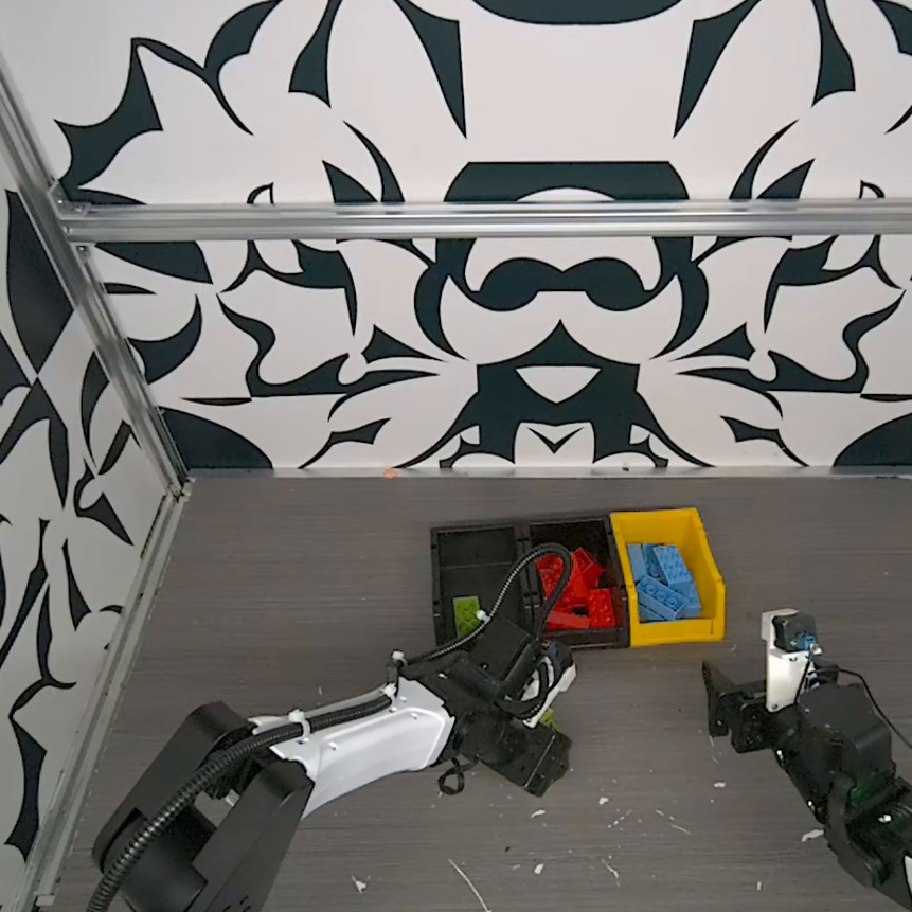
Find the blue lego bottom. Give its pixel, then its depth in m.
(667, 591), 1.047 m
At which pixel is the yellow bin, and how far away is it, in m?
(677, 589), 1.060 m
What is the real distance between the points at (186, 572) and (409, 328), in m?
0.492
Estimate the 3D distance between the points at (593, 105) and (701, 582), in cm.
57.7
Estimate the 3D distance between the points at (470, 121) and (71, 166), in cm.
46.0
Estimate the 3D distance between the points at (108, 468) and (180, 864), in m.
0.800
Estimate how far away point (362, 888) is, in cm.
85.3
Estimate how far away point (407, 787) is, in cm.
92.3
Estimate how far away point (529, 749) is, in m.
0.813
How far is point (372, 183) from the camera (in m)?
0.940
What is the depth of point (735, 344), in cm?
111.6
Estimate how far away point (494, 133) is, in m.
0.897
